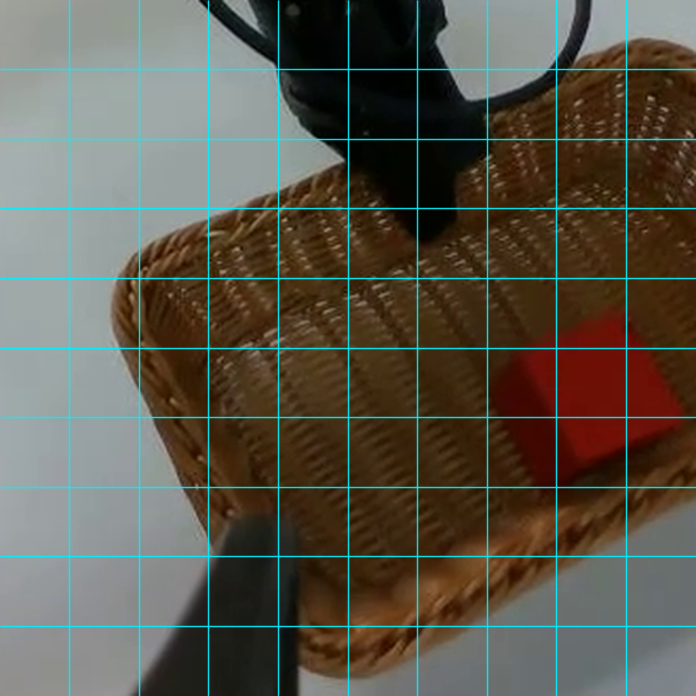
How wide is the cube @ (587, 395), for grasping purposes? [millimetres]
about 67 mm
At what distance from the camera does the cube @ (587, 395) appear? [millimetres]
about 500 mm
